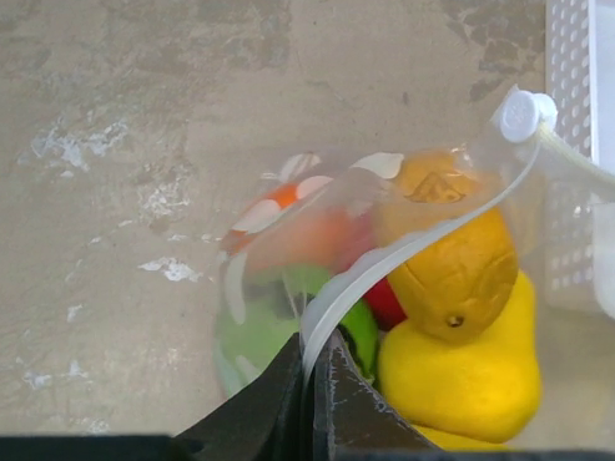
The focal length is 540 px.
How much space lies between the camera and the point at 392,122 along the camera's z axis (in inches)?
16.34

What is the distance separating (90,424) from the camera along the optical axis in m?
0.36

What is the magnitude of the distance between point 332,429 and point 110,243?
1.107 feet

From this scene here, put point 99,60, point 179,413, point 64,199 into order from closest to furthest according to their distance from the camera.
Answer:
point 179,413
point 64,199
point 99,60

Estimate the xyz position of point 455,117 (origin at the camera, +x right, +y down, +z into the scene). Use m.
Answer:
(0.118, -0.089, 0.419)

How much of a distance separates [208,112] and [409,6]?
186 millimetres

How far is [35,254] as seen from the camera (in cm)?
38.1

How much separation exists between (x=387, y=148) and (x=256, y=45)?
13.0 cm

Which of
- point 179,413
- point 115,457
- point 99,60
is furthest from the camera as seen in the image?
point 99,60

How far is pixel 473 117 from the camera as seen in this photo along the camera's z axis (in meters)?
0.42

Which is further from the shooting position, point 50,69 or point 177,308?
point 50,69

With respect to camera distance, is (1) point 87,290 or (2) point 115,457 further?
(1) point 87,290

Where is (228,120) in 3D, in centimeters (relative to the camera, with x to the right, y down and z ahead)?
(-5.8, -8.2, 40.9)

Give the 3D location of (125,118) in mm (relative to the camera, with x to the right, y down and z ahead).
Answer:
(-133, -82, 406)

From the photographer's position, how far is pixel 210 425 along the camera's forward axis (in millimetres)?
81

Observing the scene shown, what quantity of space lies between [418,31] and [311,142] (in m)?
0.13

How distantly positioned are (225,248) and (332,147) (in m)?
0.11

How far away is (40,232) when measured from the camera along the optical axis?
1.260 ft

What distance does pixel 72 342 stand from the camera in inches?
14.52

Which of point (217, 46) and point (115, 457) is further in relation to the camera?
point (217, 46)

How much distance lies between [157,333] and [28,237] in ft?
0.37

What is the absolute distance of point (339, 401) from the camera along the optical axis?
9.1 centimetres

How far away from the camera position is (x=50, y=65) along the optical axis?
1.353 feet
